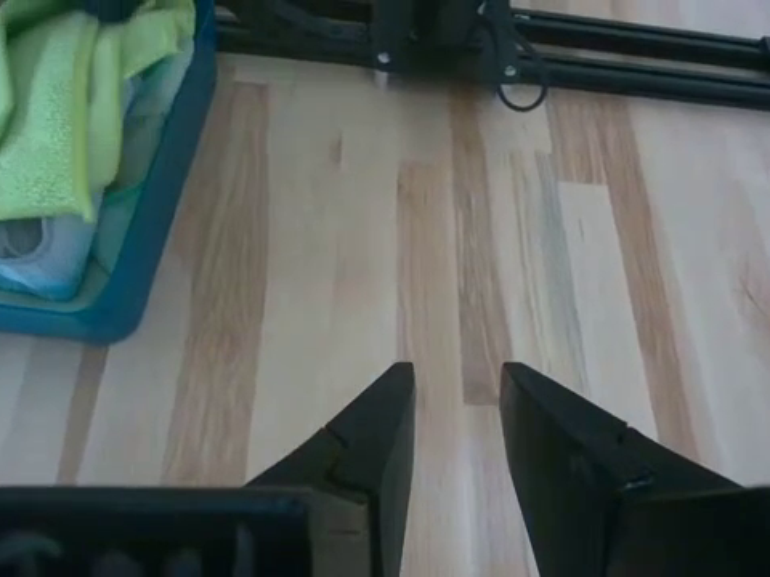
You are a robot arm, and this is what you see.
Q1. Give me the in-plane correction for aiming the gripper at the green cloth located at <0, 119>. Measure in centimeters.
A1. Getting the TCP in line with the green cloth located at <0, 119> takes 21.0 centimetres left and 4.6 centimetres up.

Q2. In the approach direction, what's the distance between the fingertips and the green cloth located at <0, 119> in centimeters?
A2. The approach-axis offset between the TCP and the green cloth located at <0, 119> is 16.9 centimetres.

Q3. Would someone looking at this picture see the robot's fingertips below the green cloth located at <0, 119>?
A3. Yes.

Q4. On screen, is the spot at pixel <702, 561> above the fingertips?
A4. No.

